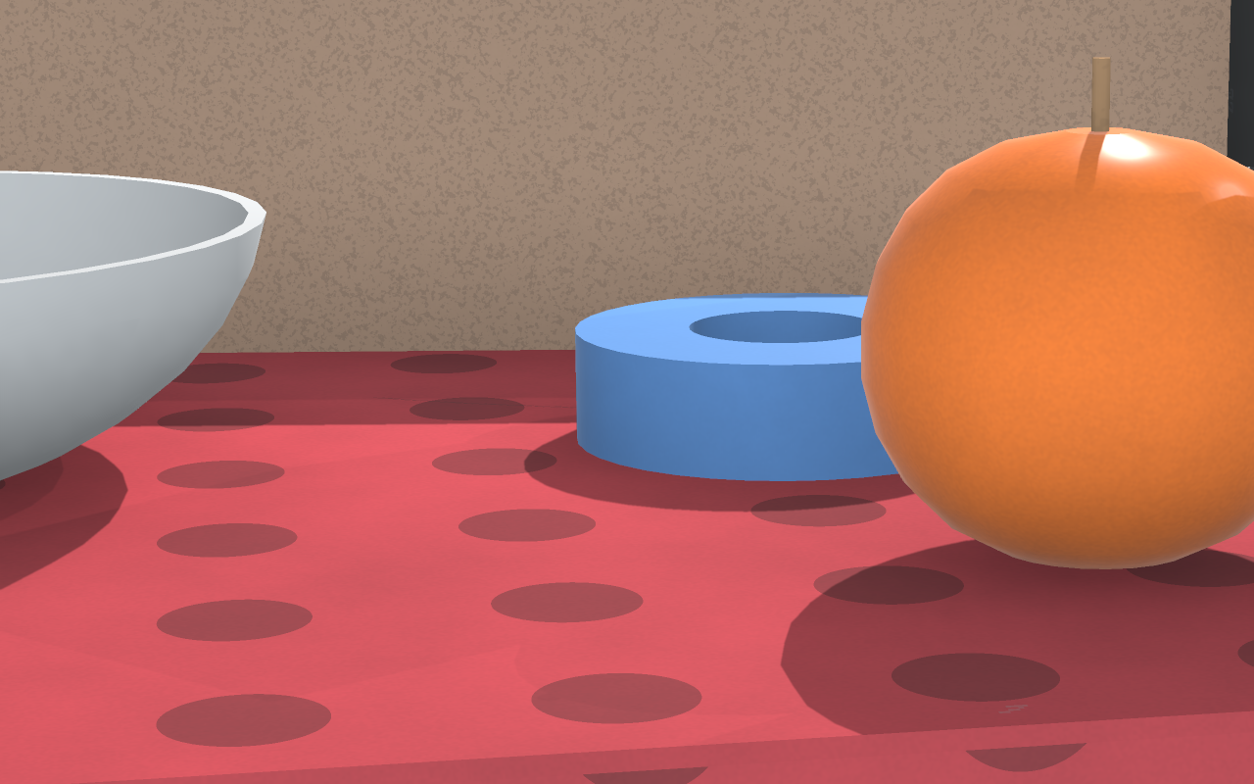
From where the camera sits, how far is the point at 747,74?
58.1cm

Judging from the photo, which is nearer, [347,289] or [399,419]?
[399,419]

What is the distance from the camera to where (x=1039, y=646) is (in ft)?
1.248

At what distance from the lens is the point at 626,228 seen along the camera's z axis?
0.588 meters

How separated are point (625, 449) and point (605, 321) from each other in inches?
1.34

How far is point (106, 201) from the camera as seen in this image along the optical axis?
54.2 cm

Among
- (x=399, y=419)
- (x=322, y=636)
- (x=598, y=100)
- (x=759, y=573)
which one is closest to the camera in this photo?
(x=322, y=636)

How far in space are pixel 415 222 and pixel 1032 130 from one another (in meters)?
0.123

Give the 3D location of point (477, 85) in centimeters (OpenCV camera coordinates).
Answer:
(-2.9, -6.0, 58.3)

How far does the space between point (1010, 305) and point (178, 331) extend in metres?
0.138

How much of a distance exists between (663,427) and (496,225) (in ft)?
0.392

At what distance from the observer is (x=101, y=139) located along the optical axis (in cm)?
58.7

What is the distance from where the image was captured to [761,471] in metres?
0.475

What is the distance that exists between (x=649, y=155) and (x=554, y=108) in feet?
0.068

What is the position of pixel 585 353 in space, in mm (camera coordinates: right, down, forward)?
(-7, -6, 495)

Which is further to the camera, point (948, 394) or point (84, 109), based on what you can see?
point (84, 109)

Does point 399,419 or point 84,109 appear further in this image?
point 84,109

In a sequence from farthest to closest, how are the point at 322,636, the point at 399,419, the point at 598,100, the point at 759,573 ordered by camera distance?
the point at 598,100 > the point at 399,419 > the point at 759,573 > the point at 322,636

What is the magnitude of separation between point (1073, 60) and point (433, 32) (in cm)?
12.6

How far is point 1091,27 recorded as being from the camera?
57.8cm

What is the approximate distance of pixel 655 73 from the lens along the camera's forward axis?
0.582 metres

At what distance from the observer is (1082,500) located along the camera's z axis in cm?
39.4

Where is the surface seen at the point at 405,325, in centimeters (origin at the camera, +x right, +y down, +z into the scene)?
(-4.5, -1.3, 59.3)
